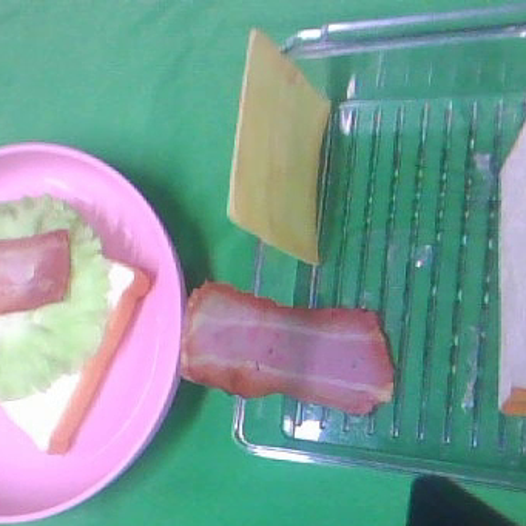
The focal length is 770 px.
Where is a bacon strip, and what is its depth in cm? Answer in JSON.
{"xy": [249, 346], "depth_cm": 32.9}
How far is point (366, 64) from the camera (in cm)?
38.7
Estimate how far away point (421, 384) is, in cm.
34.8
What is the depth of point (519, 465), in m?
0.327
